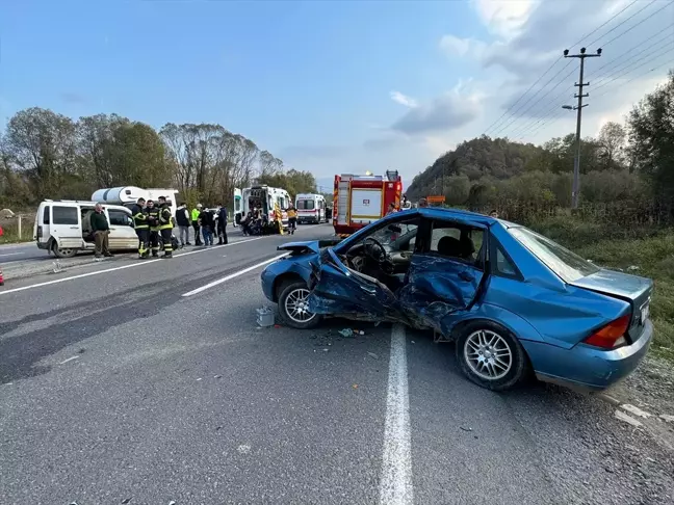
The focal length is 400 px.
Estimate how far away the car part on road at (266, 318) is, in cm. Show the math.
Edge pixels: (265, 306), (265, 327)
Actual size ≈ 29.0 cm
Size in pixels = 327 - 306 = 21 px
Distance = focal length * actual size / size in pixels = 400 * 29.0 / 21 = 552.4 cm
